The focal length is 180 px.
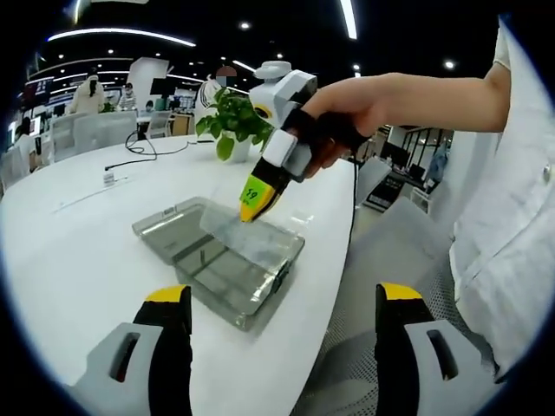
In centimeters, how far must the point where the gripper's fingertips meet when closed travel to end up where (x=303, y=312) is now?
12.8

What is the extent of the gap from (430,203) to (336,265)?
2.327 meters

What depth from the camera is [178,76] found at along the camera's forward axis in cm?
360.6

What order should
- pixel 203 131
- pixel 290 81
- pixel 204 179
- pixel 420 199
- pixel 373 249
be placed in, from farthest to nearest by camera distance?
pixel 420 199 → pixel 203 131 → pixel 204 179 → pixel 373 249 → pixel 290 81

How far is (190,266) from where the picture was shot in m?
0.216

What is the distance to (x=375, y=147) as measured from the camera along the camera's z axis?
15.346 ft

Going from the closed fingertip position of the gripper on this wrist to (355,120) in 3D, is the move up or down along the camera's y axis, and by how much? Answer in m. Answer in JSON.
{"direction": "up", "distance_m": 0.158}

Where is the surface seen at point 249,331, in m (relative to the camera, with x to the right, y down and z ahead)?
(-0.037, 0.141, 0.172)

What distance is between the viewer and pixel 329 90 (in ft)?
0.506

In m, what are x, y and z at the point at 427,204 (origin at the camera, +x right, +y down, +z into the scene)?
(1.887, -0.047, 1.824)

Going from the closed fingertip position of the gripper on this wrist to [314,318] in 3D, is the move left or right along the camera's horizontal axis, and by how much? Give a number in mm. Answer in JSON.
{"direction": "right", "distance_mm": 40}

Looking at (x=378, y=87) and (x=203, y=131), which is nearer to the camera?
(x=378, y=87)

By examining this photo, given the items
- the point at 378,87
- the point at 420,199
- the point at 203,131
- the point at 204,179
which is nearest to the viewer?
the point at 378,87

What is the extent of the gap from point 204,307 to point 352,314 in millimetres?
195

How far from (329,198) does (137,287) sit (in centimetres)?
59.1

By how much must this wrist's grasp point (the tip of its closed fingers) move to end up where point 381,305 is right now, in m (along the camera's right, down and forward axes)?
(0.053, -0.003, -0.034)

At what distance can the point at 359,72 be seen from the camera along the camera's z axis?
3.156 metres

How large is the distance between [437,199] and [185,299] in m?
2.649

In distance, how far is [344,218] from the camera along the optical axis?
1.657ft

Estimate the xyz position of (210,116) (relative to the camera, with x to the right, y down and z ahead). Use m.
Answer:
(-0.289, -0.370, 0.636)

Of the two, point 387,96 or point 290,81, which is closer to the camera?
point 387,96

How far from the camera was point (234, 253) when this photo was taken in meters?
0.282

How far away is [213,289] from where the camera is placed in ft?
0.692

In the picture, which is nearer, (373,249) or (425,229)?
(425,229)

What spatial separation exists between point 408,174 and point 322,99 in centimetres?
334.9

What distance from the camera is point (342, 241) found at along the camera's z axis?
15.50 inches

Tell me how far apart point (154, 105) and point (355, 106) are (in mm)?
4243
